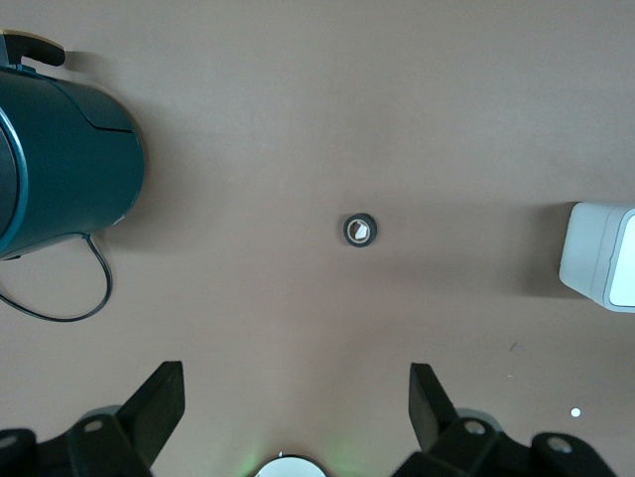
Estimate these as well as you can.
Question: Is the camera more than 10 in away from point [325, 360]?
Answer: yes

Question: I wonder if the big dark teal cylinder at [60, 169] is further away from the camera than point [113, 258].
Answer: no

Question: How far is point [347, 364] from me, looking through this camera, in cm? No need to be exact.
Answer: 69 cm

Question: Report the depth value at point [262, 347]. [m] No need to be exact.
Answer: 0.68 m

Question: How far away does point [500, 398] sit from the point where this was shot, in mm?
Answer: 703 mm

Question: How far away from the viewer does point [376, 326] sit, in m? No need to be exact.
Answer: 0.67 m

